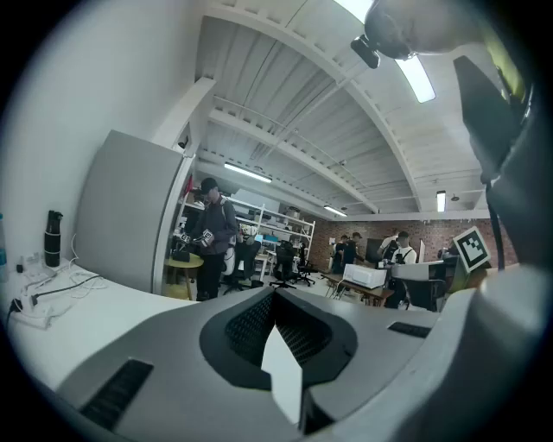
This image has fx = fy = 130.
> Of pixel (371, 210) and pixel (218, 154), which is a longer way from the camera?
pixel (371, 210)
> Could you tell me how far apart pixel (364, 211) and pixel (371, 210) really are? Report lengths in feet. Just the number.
2.3
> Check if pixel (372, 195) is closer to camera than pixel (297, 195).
Yes
